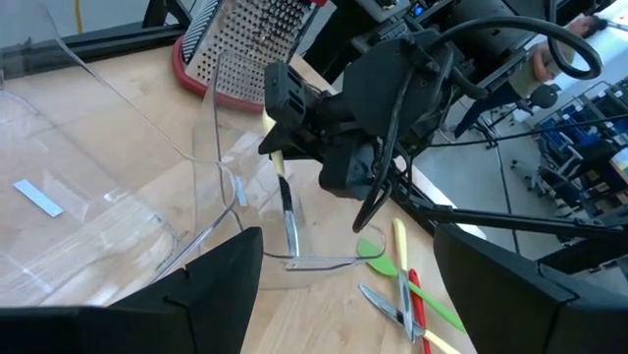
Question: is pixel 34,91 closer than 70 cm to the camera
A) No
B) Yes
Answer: B) Yes

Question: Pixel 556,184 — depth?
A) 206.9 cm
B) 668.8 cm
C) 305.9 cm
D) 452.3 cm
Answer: D) 452.3 cm

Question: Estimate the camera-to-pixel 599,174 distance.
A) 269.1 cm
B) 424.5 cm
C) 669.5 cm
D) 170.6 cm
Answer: B) 424.5 cm

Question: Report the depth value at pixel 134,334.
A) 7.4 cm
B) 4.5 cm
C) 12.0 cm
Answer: B) 4.5 cm

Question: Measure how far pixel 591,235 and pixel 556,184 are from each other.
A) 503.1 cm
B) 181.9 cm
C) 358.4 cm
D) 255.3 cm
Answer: A) 503.1 cm

